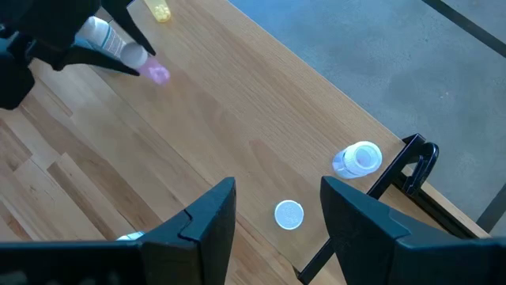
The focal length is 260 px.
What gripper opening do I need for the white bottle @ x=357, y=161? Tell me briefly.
The real-world width of the white bottle @ x=357, y=161 is close to 31 millimeters.
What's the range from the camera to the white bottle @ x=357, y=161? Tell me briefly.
The z-distance from the camera to the white bottle @ x=357, y=161 is 247 millimeters.
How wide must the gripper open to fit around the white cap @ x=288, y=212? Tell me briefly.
The white cap @ x=288, y=212 is approximately 26 millimeters in width.
